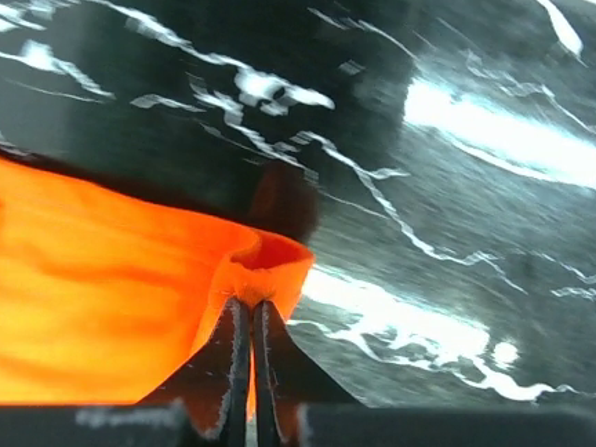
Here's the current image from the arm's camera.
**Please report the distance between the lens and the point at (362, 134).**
16.7 centimeters.

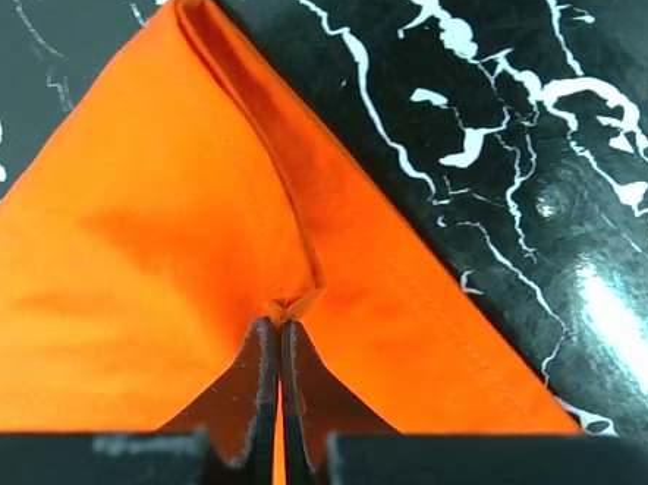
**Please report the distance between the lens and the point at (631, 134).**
17.4 centimeters.

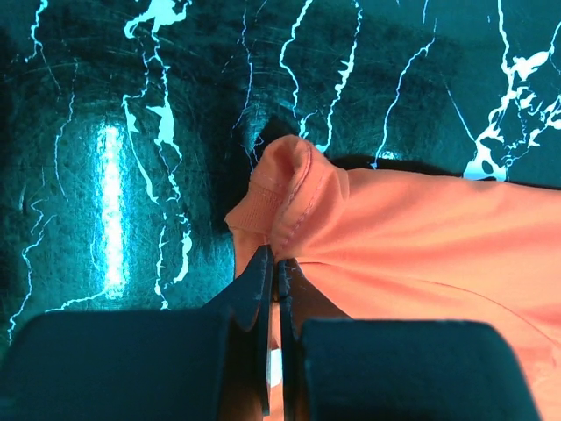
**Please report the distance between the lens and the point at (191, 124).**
13.6 centimeters.

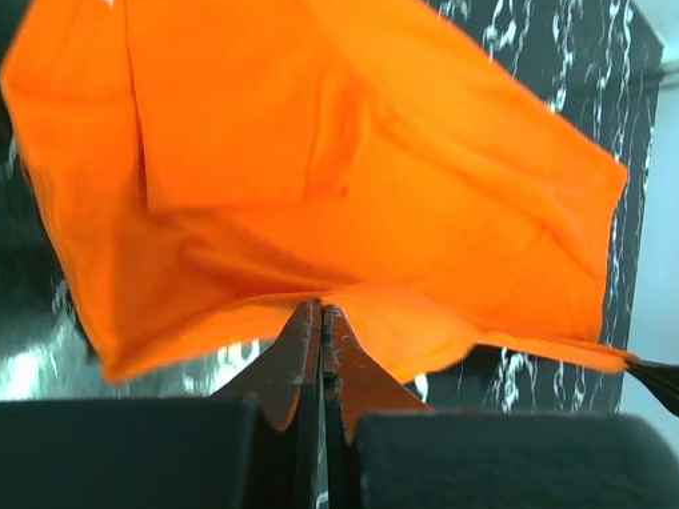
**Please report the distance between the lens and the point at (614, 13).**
64.9 centimeters.

